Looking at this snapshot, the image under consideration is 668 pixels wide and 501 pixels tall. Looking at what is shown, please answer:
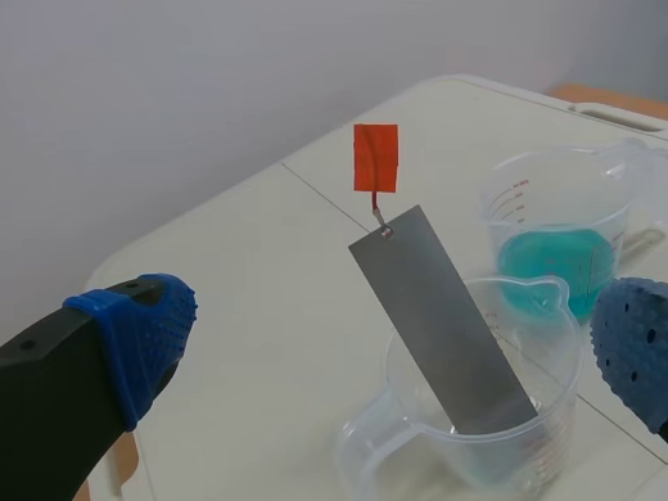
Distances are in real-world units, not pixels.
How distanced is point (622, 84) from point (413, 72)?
554 mm

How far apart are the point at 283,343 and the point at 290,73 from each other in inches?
19.48

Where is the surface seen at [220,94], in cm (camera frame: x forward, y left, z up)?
(72.1, 15.8, 21.7)

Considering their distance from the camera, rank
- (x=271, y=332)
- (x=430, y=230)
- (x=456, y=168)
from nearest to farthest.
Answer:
(x=430, y=230) < (x=271, y=332) < (x=456, y=168)

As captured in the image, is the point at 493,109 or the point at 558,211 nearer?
the point at 558,211

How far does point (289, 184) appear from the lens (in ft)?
1.915

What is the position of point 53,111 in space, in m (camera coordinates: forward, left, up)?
(0.628, 0.340, 0.169)

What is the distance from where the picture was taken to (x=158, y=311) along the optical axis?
0.099 m

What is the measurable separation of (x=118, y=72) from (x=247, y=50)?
17.2cm

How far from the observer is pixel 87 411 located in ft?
0.268

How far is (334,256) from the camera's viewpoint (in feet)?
1.504

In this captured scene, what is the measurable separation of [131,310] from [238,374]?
0.303 metres

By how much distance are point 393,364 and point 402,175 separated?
30.4 centimetres

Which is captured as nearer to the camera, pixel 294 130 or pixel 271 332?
pixel 271 332

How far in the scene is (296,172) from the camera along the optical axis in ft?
1.960

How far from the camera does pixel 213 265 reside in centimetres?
50.3

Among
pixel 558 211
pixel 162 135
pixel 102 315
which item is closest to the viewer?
pixel 102 315

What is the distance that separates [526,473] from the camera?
0.260 metres

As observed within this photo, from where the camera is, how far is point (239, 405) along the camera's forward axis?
0.356 metres

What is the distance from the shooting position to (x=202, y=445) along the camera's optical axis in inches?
13.26

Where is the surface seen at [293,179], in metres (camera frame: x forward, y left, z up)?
(0.588, 0.046, 0.081)

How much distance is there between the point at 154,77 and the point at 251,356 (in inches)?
17.55
